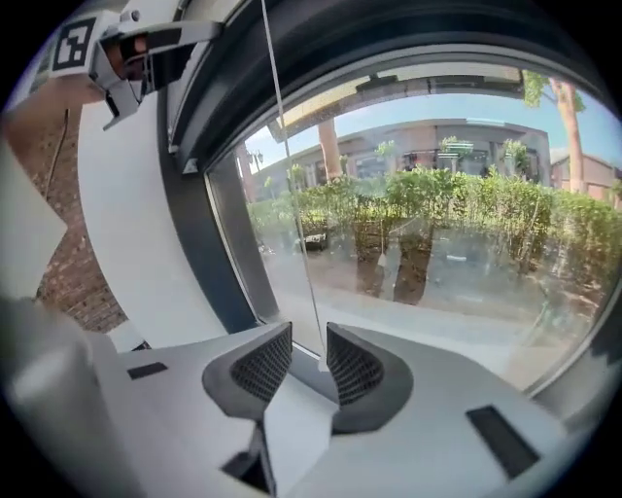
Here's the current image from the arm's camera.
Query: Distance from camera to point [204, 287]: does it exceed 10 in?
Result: Yes.
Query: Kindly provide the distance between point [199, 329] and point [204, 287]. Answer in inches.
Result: 6.8 in.
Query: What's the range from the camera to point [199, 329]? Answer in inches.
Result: 16.5 in.
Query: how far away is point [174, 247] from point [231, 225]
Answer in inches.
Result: 7.4 in.
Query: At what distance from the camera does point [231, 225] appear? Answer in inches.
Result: 16.8 in.
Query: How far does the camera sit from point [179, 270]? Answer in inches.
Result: 14.2 in.
